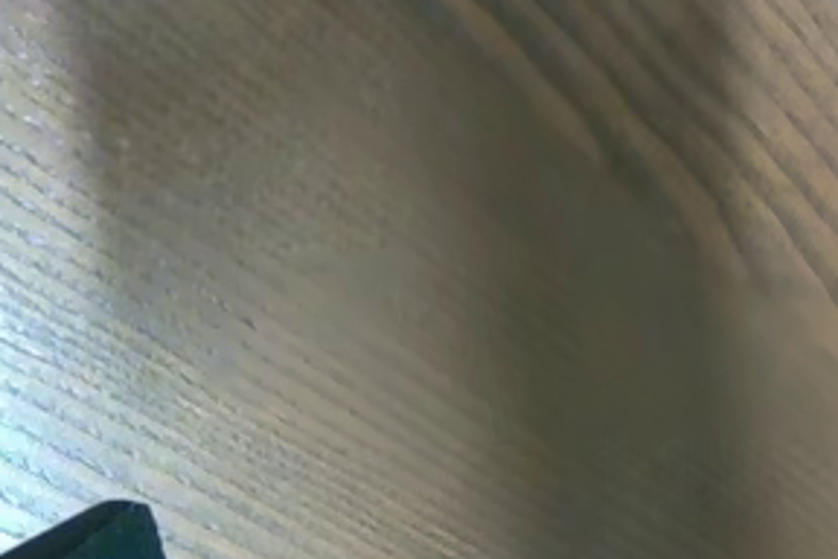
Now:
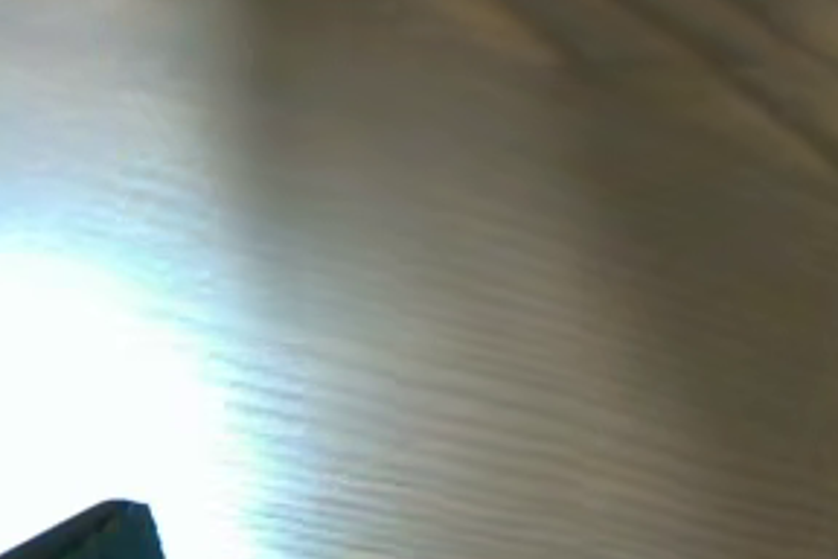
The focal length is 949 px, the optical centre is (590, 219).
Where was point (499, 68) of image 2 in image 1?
[710, 268]
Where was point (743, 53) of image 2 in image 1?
out of view
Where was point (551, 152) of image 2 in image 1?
[726, 338]
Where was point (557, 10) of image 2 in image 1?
[754, 235]
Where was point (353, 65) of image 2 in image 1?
[624, 243]
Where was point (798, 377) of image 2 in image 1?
[834, 544]
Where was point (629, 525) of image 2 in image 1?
out of view
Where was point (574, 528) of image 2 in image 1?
out of view
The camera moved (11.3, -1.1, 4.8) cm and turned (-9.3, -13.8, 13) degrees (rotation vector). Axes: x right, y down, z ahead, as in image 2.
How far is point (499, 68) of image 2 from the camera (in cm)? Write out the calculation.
Match in image 1: (710, 268)
Lens distortion: small
Corrected for the turn = (710, 268) rotated by (9.3, 13.8, -13) degrees = (945, 55)
Parallax in x = 945 - 499 = 446 px
Pixels from centre = 945 - 590 = 355 px
Depth = (focal length * move right - pixels from centre * move ahead) / parallax = (949 * 11.3 - 355 * 4.8) / 446 = (10723.7 - 1704) / 446 = 9019.7 / 446 = 20.2 cm
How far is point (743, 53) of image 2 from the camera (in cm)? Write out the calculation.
Match in image 1: out of view, so can't triangulate
Depth by eye ~ 22.0 cm
